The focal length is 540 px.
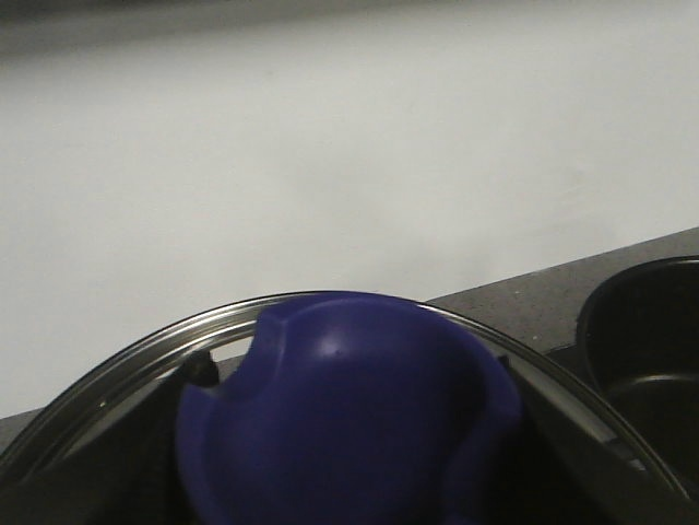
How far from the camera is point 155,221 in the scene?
0.383 meters

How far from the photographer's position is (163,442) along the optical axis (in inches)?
3.03

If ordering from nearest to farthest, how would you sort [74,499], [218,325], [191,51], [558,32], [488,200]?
[74,499], [218,325], [191,51], [558,32], [488,200]

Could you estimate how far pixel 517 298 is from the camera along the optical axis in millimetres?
506

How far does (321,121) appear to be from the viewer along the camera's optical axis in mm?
384

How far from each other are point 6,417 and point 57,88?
0.265 meters

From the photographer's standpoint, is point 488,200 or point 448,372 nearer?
point 448,372

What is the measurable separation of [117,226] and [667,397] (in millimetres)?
386

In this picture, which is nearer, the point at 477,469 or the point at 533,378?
the point at 477,469

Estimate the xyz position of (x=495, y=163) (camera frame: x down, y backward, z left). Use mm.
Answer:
(-64, -447, -120)

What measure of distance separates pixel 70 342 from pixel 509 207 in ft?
1.226

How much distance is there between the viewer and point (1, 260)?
363 millimetres

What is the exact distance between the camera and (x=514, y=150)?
44.6cm

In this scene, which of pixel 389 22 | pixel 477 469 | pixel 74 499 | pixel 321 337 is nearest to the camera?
pixel 74 499

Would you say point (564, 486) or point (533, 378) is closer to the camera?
point (564, 486)

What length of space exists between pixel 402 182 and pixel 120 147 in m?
0.207

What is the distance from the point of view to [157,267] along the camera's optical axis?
0.402 metres

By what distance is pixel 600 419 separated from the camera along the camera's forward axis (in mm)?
167

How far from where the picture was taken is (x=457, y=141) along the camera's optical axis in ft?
1.398

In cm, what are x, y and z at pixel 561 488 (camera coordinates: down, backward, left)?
(3.2, -7.1, -2.8)

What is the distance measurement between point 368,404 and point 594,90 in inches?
16.39

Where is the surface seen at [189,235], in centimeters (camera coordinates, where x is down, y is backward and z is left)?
(-0.4, -39.7, 11.8)

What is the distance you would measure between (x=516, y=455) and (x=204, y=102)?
31.8cm
